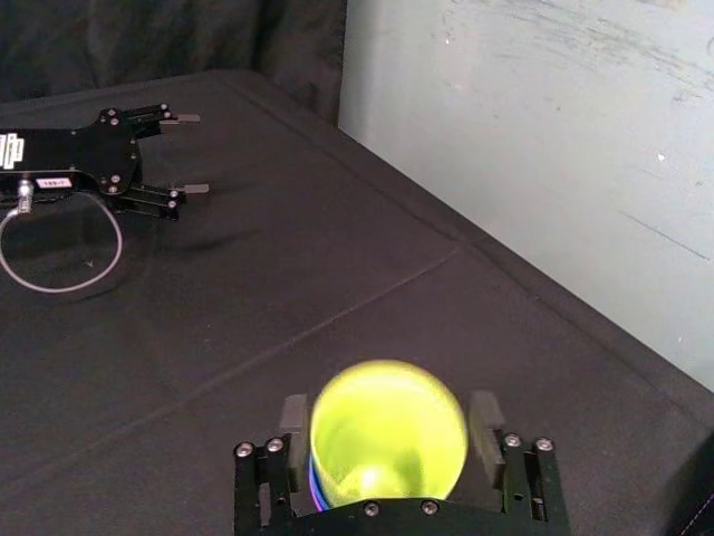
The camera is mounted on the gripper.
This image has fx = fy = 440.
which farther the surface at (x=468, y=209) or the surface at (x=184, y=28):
surface at (x=468, y=209)
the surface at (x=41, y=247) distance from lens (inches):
16.4
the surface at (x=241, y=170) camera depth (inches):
21.2
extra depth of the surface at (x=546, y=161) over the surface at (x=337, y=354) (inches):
13.0
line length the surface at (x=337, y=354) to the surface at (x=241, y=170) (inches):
11.7
